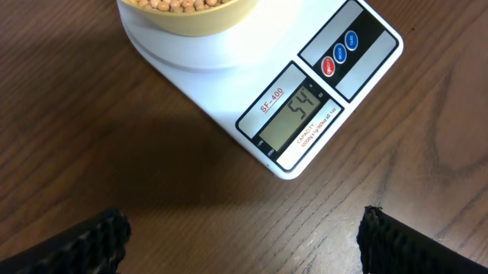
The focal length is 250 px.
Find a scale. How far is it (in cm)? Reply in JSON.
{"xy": [278, 75], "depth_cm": 18.7}
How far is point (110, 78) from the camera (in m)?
0.209
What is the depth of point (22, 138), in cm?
20.2
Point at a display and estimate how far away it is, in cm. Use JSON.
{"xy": [290, 118], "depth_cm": 18.6}
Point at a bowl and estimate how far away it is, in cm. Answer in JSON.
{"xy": [207, 22], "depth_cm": 14.8}
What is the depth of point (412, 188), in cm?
19.4
